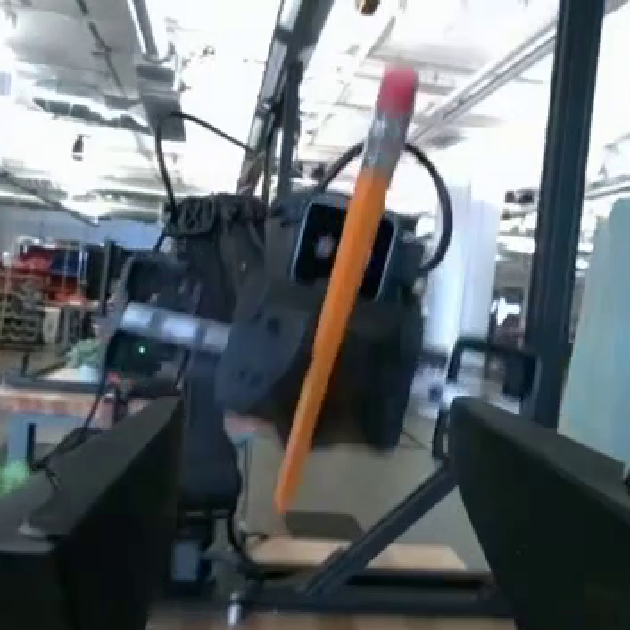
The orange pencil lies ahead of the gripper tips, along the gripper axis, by 34mm.
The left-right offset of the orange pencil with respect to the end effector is 16mm to the right.
